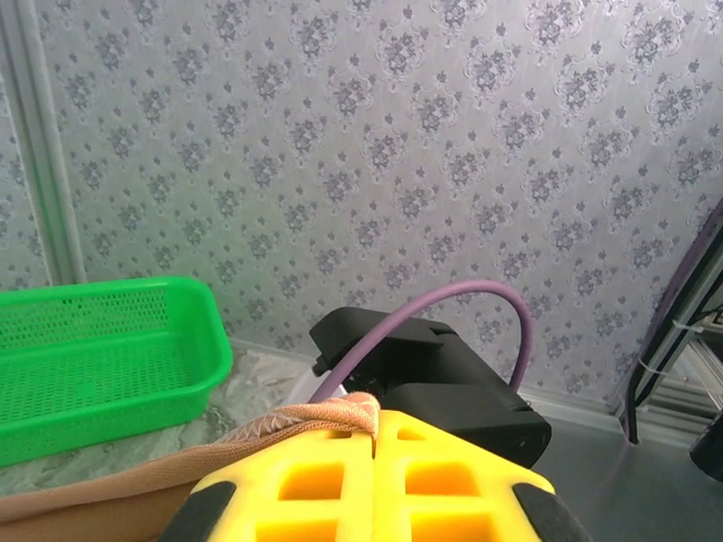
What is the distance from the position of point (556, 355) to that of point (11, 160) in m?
0.917

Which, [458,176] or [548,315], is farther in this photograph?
[548,315]

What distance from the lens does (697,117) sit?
0.549 meters

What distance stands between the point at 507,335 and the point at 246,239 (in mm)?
463

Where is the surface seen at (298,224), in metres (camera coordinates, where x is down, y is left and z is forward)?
(-0.075, 0.108, 0.705)

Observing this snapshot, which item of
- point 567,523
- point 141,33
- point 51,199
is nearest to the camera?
point 567,523

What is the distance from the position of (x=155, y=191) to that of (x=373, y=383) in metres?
0.607

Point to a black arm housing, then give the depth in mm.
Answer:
(452, 390), 215 mm

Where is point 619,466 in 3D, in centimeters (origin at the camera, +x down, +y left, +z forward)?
(29.6, -38.3, 66.4)

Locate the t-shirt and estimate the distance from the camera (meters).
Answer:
(340, 417), 0.082 meters

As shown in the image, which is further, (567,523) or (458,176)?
(458,176)

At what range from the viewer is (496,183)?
0.626 m

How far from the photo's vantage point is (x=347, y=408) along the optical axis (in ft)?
0.273

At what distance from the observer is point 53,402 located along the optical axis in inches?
23.43

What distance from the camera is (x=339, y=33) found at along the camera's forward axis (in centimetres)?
56.4

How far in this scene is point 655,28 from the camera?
0.512 m

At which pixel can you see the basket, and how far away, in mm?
(103,361), 669 mm

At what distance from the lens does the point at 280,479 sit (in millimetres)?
69

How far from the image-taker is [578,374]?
75.7 cm

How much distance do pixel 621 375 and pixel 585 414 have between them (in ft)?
0.301
